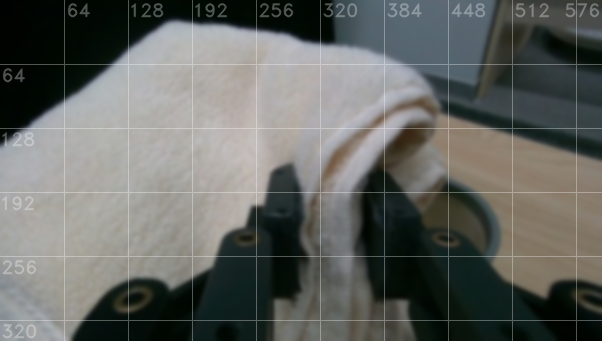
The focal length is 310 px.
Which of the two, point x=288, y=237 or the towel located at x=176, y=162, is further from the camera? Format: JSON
{"estimate": "towel located at x=176, y=162"}
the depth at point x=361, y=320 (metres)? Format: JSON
{"estimate_m": 0.080}
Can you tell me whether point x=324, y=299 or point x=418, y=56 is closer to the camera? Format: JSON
{"estimate": "point x=324, y=299"}
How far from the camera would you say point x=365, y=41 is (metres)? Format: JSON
{"estimate_m": 1.432}
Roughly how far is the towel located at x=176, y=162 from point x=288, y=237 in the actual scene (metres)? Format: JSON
{"estimate_m": 0.046}
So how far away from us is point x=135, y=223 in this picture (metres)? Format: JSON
{"estimate_m": 0.088}
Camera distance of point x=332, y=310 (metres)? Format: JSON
{"estimate_m": 0.077}
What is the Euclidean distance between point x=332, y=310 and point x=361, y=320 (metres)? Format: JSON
{"estimate_m": 0.009}
